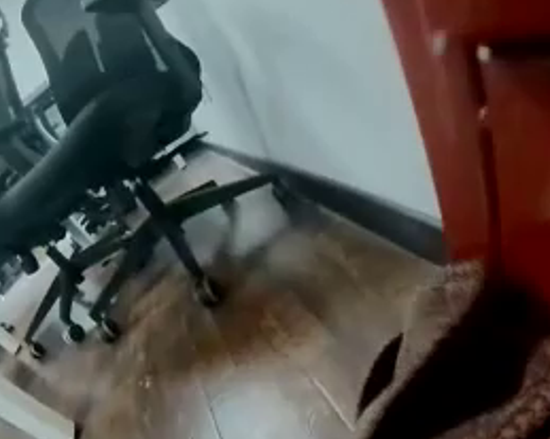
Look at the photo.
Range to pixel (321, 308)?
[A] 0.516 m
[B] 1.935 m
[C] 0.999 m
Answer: [A] 0.516 m
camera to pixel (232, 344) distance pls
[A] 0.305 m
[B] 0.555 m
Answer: [B] 0.555 m
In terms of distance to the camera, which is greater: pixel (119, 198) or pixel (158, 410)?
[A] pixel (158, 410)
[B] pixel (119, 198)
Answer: [B] pixel (119, 198)
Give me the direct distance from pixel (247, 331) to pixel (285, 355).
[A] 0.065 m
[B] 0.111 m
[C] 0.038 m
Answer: [B] 0.111 m
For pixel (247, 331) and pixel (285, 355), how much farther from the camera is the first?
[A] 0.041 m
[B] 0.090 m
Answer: [B] 0.090 m
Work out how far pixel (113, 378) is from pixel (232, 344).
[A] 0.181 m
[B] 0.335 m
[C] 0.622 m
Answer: [B] 0.335 m
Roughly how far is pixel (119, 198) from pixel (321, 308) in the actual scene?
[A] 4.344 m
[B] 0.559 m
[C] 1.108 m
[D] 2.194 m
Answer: [B] 0.559 m
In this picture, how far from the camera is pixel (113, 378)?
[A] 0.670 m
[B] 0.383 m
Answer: [A] 0.670 m
